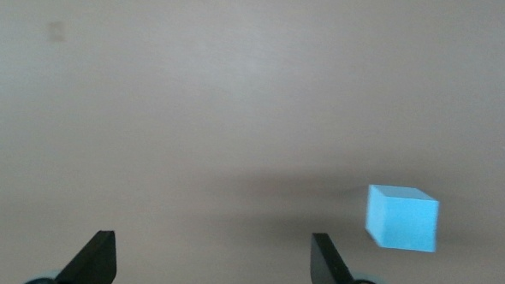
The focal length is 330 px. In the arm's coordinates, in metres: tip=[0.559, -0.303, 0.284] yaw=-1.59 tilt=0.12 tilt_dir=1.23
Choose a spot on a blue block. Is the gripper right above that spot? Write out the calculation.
Blue block: at (401, 214)
Going straight down, the gripper lands at: (252, 147)
Offset right in the image ≈ 0.172 m
Offset up in the image ≈ -0.068 m
Image right, in the arm's axes = (cos(yaw), sin(yaw)) = (cos(-1.59), sin(-1.59)) = (-0.019, -1.000)
Image up, in the arm's axes = (-sin(yaw), cos(yaw)) = (1.000, -0.019)
Move = offset right * image right + offset up * image up = 0.172 * (-0.019, -1.000) + (-0.068) * (1.000, -0.019) = (-0.071, -0.171) m
Target = tip + move = (0.559, -0.303) + (-0.071, -0.171) = (0.488, -0.474) m
Distance to move = sqrt((-0.071)^2 + (-0.171)^2) = 0.185 m
Lined up (within 0.02 m)? 0.185 >= 0.02, so no
